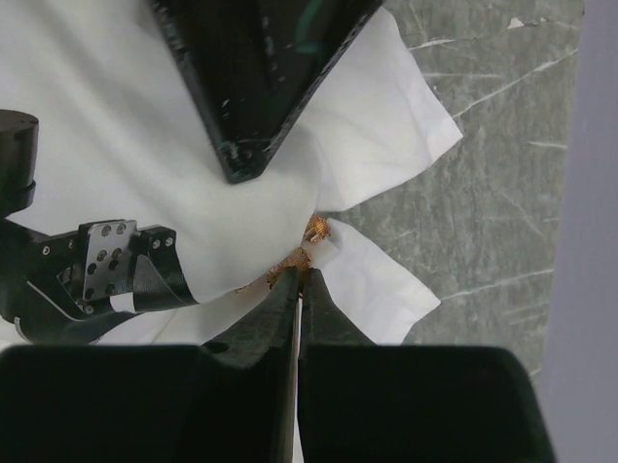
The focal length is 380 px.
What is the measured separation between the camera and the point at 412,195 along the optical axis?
305 millimetres

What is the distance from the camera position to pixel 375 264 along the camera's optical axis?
0.998 feet

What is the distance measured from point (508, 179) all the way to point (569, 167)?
9.7 centimetres

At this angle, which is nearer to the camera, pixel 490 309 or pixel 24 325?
pixel 24 325

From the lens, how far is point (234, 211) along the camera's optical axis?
0.498 ft

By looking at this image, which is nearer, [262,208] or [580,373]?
[262,208]

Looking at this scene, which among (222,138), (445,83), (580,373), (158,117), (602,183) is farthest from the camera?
(580,373)

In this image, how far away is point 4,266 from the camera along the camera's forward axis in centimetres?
14.0

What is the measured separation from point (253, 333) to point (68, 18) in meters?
0.165

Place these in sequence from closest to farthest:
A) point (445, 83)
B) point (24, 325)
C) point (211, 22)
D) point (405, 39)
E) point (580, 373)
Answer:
1. point (211, 22)
2. point (24, 325)
3. point (405, 39)
4. point (445, 83)
5. point (580, 373)

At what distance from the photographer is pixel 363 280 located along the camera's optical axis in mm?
300

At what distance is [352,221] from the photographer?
28.4 centimetres

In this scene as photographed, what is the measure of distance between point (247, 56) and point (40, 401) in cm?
9.3

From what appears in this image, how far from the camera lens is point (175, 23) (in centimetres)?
9.0

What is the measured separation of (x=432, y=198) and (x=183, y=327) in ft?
0.711

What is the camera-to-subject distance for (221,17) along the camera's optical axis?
0.093 meters

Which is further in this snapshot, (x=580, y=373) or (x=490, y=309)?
(x=580, y=373)

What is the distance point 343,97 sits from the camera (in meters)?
0.231

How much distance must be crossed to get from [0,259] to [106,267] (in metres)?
0.039

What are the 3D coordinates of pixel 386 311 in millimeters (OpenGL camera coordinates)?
(64, -66, -316)

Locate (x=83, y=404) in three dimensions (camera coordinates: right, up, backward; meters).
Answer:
(-0.018, -0.014, -0.031)

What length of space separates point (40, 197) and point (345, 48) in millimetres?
156

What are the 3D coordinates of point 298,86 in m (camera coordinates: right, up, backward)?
(-0.003, 0.043, -0.112)
